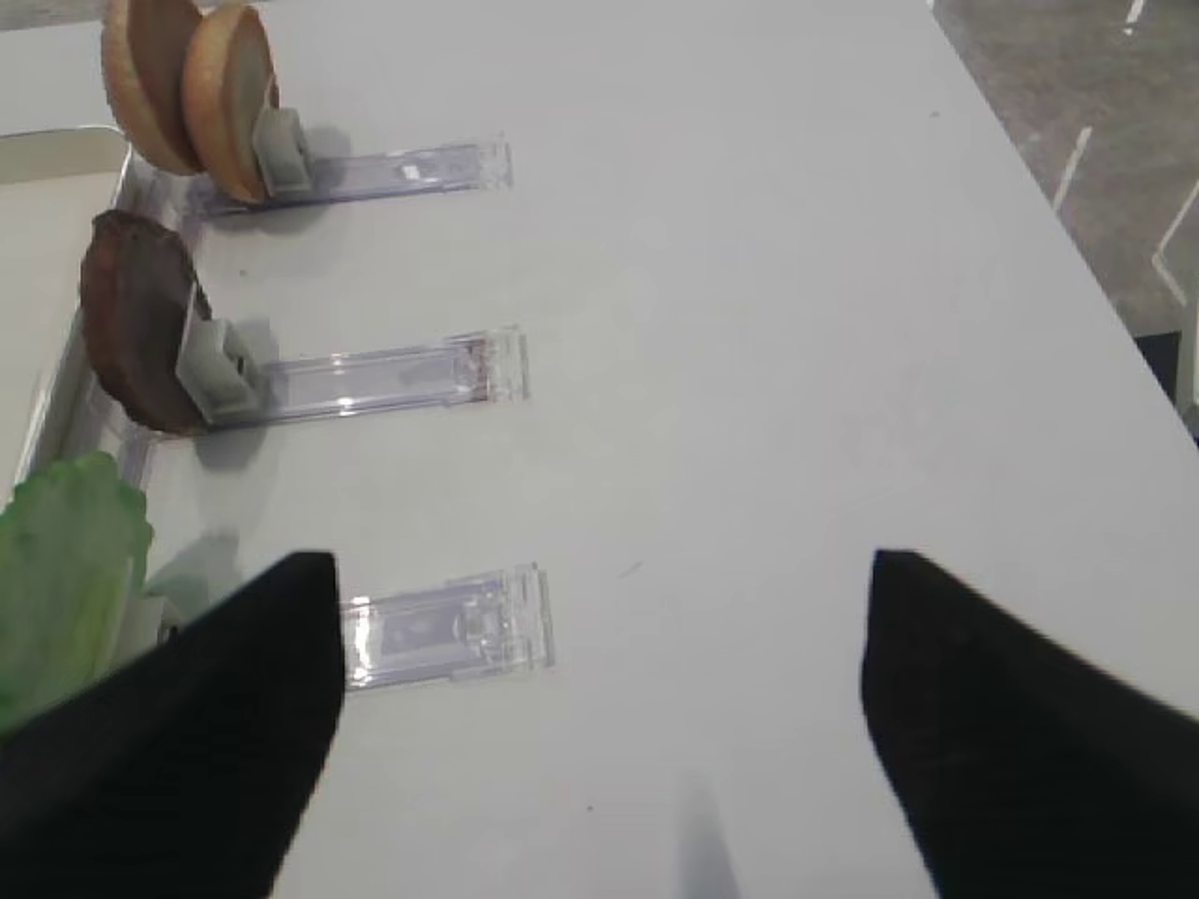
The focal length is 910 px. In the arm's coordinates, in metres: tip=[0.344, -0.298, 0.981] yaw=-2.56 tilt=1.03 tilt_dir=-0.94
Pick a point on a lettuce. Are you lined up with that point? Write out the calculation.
Lettuce: pixel (64, 564)
Going straight down, the gripper lands at: (643, 888)
Error right in the picture ~ -0.153 m
Error up in the picture ~ 0.066 m
Picture right, in the arm's axes = (cos(yaw), sin(yaw)) = (cos(-2.56), sin(-2.56)) = (-0.836, -0.549)
Picture up, in the arm's axes = (-sin(yaw), cos(yaw)) = (0.549, -0.836)
Move = error right * picture right + error up * picture up = -0.153 * (-0.836, -0.549) + 0.066 * (0.549, -0.836) = (0.164, 0.029) m
Target = tip + move = (0.344, -0.298) + (0.164, 0.029) = (0.508, -0.269) m
Distance to move = sqrt(0.164**2 + 0.029**2) = 0.167 m
Lined up (within 0.02 m)? 0.167 >= 0.02, so no
